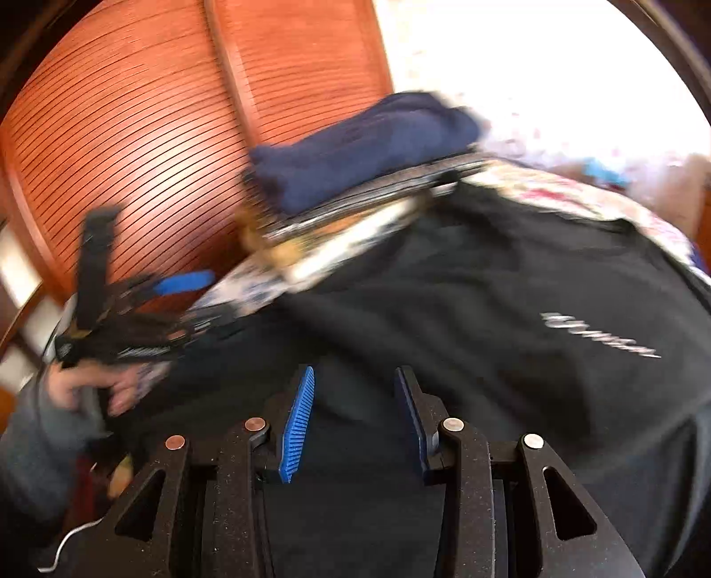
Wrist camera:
(1) depth from camera for pixel column 529, row 134
Solution: 127.9 centimetres.
(2) How far does pixel column 481, row 440 lie from the point of view of this shot?
Solution: 6.6 centimetres.
(3) Guess how far the black T-shirt at column 467, row 289 is from the lens.
Solution: 20.2 centimetres.
(4) What's the z-distance of pixel column 442, row 288 from the camera?
Solution: 20.9 centimetres.
(5) Measure how far pixel column 481, row 440 and the black T-shirt at column 467, row 289 are from each other.
Solution: 15.4 centimetres.
